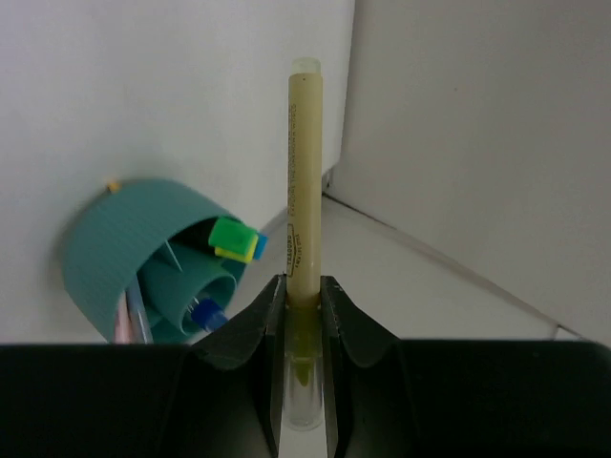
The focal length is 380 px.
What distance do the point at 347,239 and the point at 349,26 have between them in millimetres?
368

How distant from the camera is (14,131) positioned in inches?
9.57

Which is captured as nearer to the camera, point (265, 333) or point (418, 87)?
point (265, 333)

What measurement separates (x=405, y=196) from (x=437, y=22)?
0.272 meters

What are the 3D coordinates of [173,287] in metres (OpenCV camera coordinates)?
(-0.105, 0.049, 0.307)

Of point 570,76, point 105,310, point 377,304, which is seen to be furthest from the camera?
point 377,304

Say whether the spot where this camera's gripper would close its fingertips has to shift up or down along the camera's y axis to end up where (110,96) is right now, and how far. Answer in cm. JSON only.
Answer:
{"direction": "up", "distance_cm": 12.0}

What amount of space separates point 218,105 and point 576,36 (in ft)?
1.157

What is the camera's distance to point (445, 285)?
2.113ft

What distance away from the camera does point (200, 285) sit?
0.306 m

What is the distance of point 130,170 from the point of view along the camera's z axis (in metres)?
0.327

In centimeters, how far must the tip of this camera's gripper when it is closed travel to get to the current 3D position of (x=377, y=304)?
50.8

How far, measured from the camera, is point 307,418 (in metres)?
0.123

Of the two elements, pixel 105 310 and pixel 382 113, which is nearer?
pixel 105 310

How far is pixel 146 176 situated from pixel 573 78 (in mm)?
434

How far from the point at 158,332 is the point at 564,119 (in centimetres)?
47.0

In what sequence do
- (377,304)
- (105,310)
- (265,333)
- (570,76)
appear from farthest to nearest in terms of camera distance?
(377,304)
(570,76)
(105,310)
(265,333)

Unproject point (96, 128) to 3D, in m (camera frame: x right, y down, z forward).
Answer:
(-0.157, -0.076, 0.286)

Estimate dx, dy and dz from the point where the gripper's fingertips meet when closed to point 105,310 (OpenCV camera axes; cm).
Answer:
(-14.6, 4.1, 12.9)

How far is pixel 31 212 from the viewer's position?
0.275 meters

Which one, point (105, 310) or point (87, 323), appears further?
point (87, 323)

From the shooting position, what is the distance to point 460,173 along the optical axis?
534 mm

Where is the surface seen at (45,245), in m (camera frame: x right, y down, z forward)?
(-0.204, 0.015, 0.296)

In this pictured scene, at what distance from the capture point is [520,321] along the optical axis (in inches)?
23.48

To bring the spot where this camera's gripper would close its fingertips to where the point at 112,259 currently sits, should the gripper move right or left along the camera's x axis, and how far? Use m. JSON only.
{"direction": "left", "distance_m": 0.144}

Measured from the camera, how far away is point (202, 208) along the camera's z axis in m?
0.322

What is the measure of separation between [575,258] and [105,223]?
56.6cm
